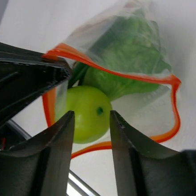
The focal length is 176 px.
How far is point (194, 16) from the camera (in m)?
0.277
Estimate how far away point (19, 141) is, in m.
0.444
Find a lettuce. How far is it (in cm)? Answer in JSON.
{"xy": [127, 57], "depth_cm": 18.8}
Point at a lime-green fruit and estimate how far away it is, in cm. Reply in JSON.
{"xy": [87, 122], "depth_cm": 19.5}
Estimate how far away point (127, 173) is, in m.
0.073
